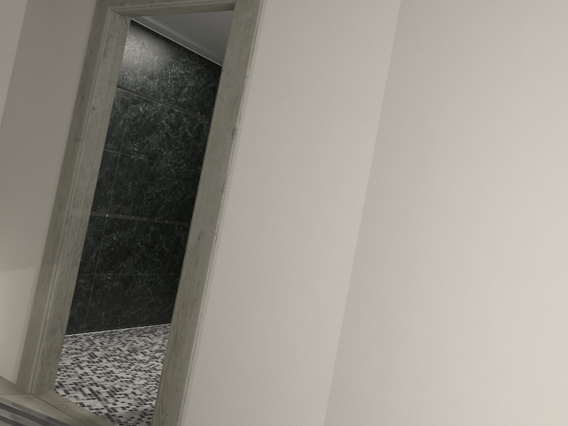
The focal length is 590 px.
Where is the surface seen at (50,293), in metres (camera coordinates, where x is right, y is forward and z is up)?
(-1.41, 3.96, -0.49)

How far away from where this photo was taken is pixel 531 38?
223 centimetres

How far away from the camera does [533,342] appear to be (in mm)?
2087

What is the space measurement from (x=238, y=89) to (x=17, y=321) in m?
2.24

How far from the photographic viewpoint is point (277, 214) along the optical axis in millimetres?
2902

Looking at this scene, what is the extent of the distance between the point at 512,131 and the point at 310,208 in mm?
1017

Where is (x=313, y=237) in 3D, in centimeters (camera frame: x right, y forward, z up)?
(14, 279, -12)

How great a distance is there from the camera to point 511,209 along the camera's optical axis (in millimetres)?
2203

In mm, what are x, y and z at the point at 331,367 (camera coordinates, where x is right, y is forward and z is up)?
(216, 2676, -694)

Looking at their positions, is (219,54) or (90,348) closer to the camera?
(90,348)

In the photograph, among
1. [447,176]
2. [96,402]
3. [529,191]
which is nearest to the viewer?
[529,191]

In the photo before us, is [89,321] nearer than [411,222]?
No

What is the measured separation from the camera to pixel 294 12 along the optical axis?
2.97m

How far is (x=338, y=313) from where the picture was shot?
268 cm

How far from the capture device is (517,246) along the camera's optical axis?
7.12 ft

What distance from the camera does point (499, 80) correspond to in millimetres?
2298

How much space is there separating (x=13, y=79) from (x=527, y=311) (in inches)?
159

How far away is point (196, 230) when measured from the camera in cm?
316

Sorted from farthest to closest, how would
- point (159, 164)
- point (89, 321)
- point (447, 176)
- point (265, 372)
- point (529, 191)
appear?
point (159, 164) > point (89, 321) > point (265, 372) > point (447, 176) > point (529, 191)

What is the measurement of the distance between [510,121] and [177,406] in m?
2.11

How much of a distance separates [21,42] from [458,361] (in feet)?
12.9

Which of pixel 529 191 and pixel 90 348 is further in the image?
pixel 90 348

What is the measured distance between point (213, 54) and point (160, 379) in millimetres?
3845
